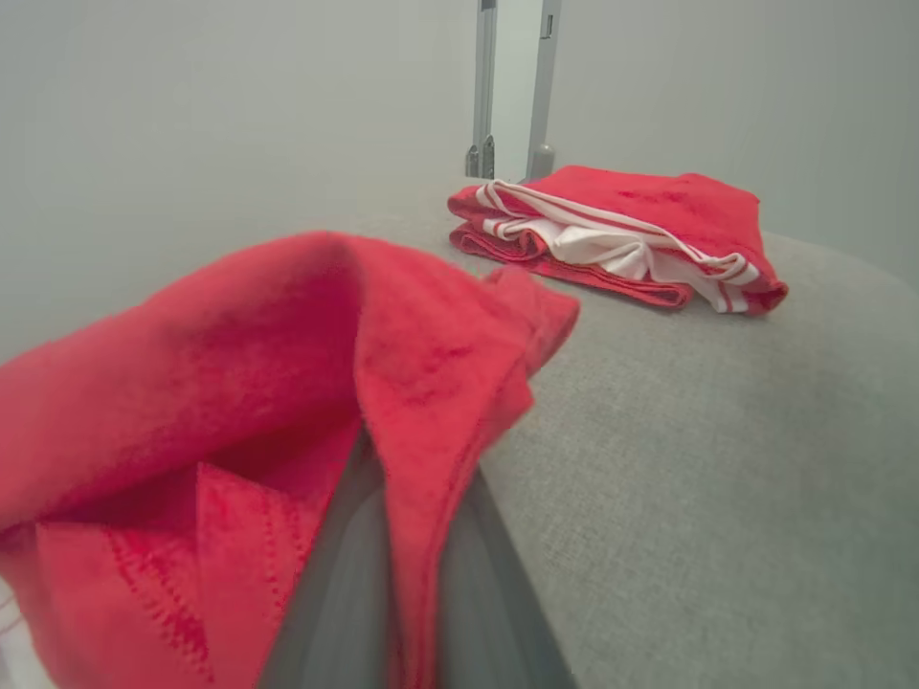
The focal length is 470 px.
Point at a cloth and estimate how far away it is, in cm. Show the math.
Pixel: (650, 237)
Edge pixels: (465, 220), (762, 248)
Span in pixels = √((762 - 465)² + (248 - 220)²) = 298 px
Real span ≈ 17.5 cm
Distance = focal length × real span / span in pixels = 470 × 17.5 / 298 = 27.6 cm
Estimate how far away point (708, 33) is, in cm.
65.1
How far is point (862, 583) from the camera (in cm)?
15.2
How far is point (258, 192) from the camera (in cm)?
64.2
